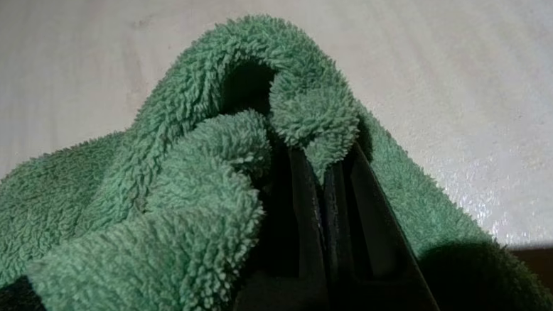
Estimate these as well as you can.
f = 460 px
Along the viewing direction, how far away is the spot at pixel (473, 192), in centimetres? 11.7
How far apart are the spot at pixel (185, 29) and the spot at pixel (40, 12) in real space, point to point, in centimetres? 7.8
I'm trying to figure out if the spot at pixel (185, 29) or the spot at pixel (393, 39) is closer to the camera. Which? spot at pixel (393, 39)
